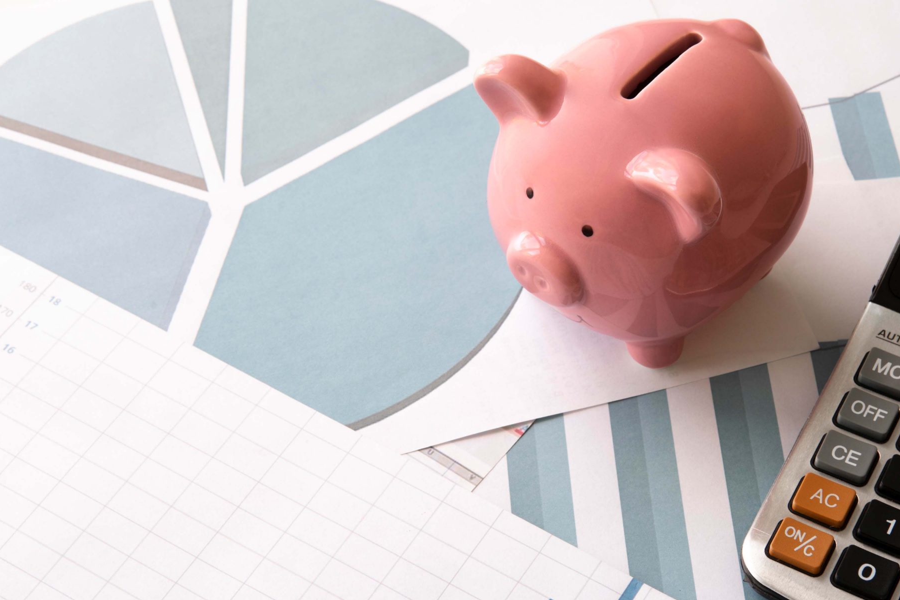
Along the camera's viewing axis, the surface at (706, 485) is 0.40 metres out.
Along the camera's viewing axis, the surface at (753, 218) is 0.35 metres out.
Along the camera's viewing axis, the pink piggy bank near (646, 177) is 0.33 metres out.
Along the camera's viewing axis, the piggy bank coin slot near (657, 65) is 0.35 metres out.
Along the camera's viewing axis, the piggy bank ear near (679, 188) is 0.32 metres out.
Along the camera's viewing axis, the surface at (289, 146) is 0.47 metres out.
